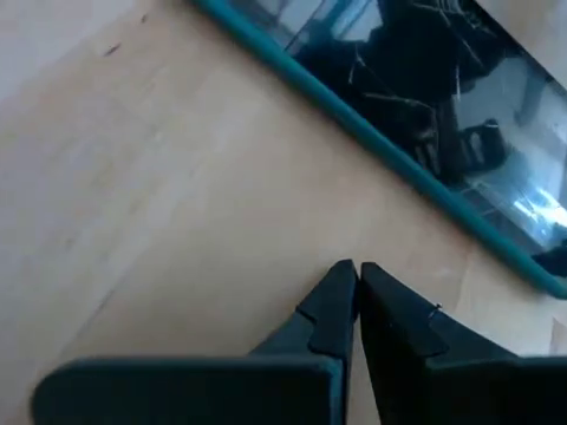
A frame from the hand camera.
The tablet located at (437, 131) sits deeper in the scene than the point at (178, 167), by 3.2 cm.
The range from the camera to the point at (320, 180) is 11.4 cm.
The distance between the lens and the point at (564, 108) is 16.6 cm.
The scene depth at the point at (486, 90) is 14.9 cm.
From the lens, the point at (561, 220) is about 14.5 cm away.
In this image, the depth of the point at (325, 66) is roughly 12.1 cm.
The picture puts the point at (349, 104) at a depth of 12.1 cm.
